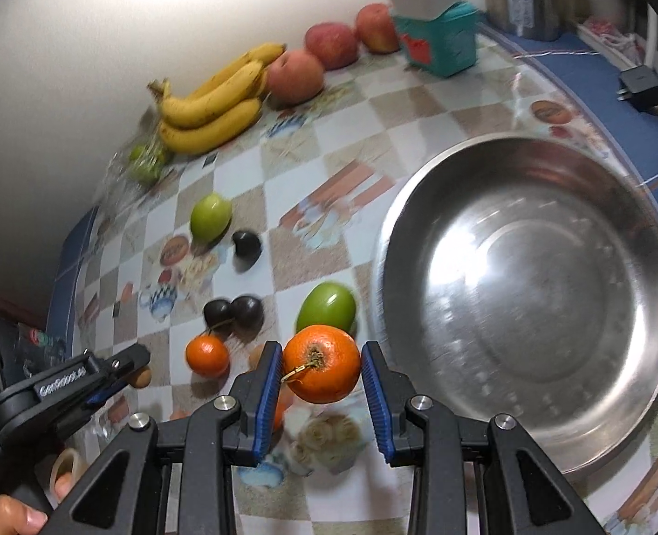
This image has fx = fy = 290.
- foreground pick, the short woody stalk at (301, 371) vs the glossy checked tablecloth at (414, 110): The short woody stalk
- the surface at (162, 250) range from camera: 31.4 cm
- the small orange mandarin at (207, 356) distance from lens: 19.6 cm
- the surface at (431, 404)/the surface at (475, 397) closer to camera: The surface at (431, 404)
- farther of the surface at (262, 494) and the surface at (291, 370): The surface at (262, 494)
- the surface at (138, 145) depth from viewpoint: 41.7 cm
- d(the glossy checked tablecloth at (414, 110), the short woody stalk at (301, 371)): 26.1 cm
